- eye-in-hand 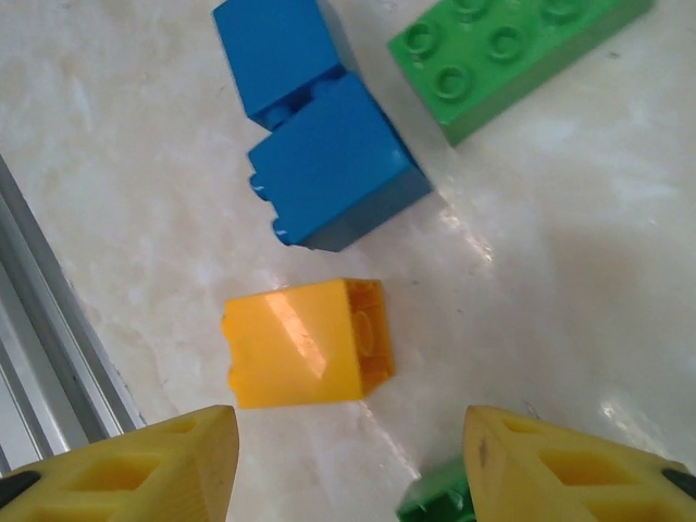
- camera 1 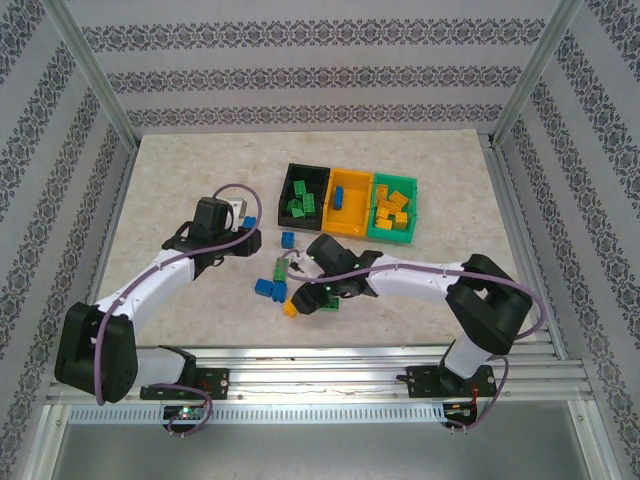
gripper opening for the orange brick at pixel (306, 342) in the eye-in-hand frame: 3.1 cm.
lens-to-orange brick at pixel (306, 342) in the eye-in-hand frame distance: 11.3 cm.
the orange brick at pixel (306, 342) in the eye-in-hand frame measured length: 4.8 cm.
